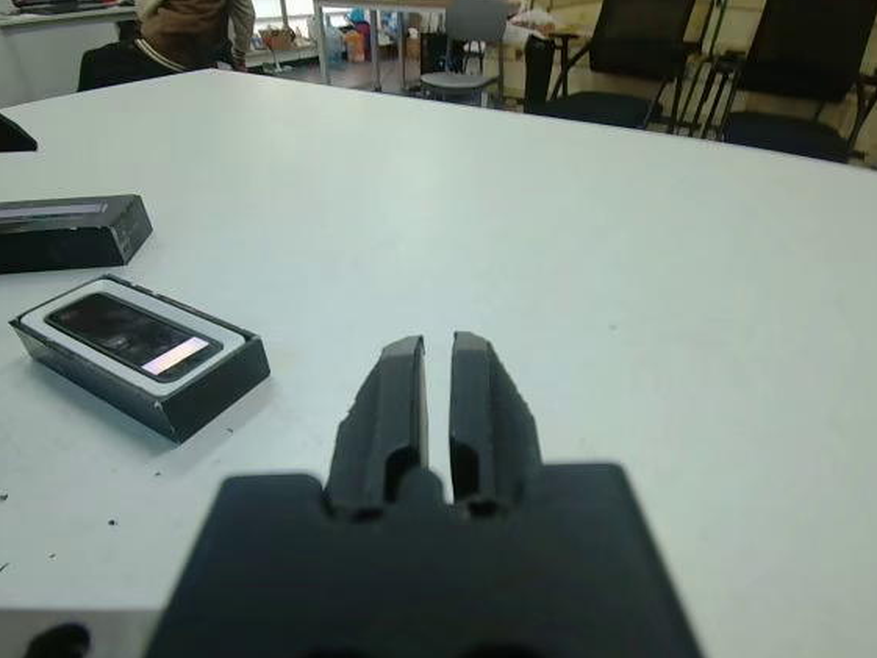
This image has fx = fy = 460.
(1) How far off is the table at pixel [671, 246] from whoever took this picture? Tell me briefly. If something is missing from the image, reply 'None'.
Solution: I'd estimate 13.9 inches.
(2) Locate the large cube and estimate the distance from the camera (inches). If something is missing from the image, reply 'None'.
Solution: None
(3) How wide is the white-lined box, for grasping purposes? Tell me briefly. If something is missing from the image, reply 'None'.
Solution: Probably around 2.2 inches.
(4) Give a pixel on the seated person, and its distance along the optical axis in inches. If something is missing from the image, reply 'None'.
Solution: [196, 3], 72.8 inches
